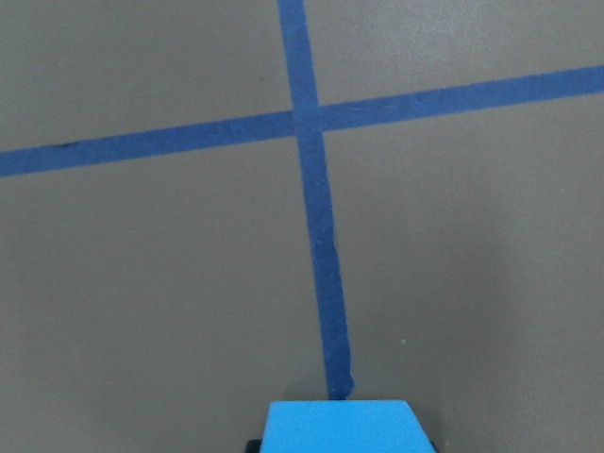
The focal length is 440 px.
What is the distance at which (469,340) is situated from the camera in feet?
0.511

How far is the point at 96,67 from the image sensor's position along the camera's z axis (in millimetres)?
171

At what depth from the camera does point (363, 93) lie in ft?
0.537

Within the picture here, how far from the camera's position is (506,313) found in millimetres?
156

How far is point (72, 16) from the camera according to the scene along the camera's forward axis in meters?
0.173

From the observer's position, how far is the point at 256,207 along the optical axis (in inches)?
6.44

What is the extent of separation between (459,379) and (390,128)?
0.094 m

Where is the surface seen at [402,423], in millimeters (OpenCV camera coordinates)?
(30, 60, 132)

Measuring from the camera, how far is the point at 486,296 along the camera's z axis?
156mm

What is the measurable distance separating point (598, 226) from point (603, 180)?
0.017 metres

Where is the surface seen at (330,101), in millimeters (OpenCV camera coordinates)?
(11, -47, 164)

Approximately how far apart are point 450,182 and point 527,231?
32mm

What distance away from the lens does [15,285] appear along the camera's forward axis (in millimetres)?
167

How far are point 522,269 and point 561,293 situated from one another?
0.016 metres

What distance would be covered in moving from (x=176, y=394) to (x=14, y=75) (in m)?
0.140

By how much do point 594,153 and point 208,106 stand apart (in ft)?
0.472

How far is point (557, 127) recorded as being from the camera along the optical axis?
0.159 metres

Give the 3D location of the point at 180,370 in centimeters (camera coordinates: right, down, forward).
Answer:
(-4.5, 5.4, 16.1)
